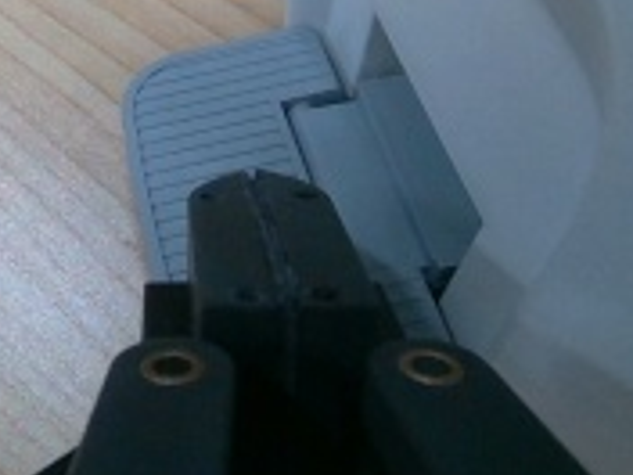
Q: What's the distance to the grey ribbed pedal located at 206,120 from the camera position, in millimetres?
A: 129 millimetres
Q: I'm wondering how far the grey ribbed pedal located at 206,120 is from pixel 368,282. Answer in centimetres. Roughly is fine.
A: 6 centimetres
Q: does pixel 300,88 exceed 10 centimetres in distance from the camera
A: Yes
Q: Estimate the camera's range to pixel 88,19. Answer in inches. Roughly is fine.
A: 6 inches
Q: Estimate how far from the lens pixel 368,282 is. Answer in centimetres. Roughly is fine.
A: 8 centimetres
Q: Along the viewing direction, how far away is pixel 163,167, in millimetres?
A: 124 millimetres
